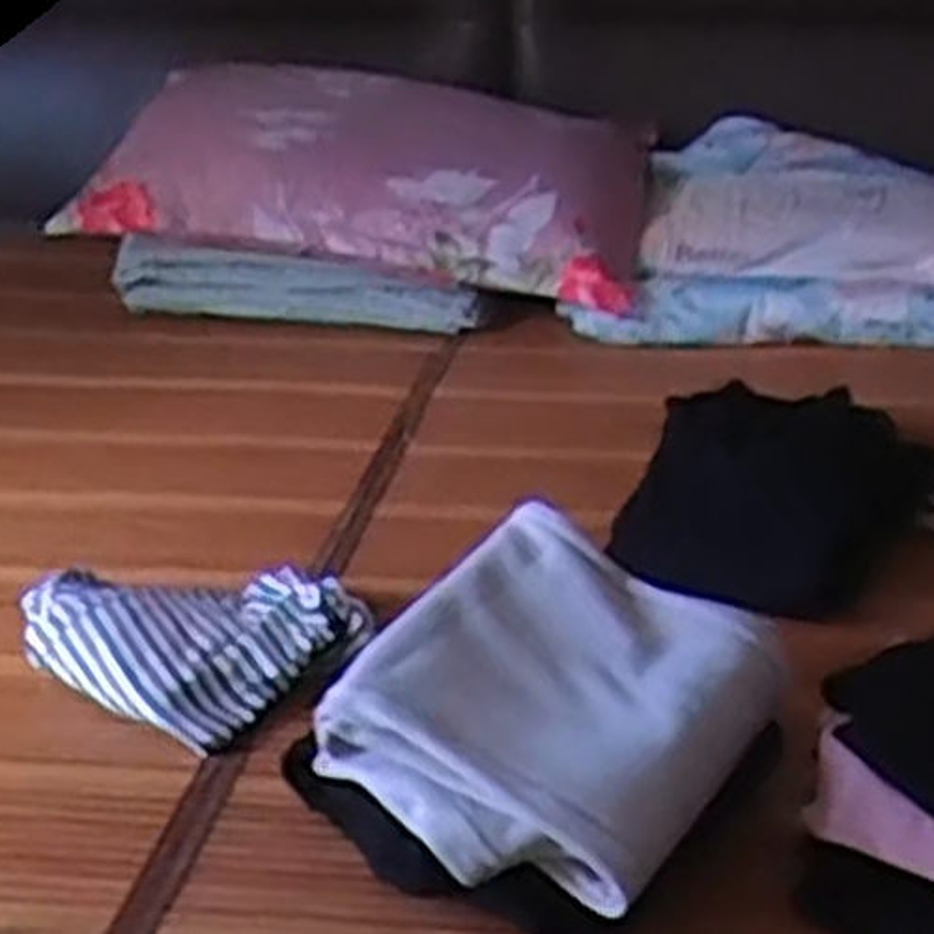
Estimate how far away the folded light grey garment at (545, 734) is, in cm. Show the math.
Edge pixels: (684, 595), (461, 885)
Physical size ≈ 23.3 cm
Size in the image = √((684 − 461)² + (885 − 595)²) = 366 px
Focal length ≈ 1480 px
Depth = focal length × physical size ÷ size in the image = 1480 × 23.3 ÷ 366 = 94.2 cm
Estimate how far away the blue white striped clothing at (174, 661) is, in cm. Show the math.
Edge pixels: (22, 641), (372, 634)
Physical size ≈ 27.9 cm
Size in the image = √((372 − 22)² + (641 − 634)²) = 350 px
Depth = focal length × physical size ÷ size in the image = 1480 × 27.9 ÷ 350 = 118.0 cm
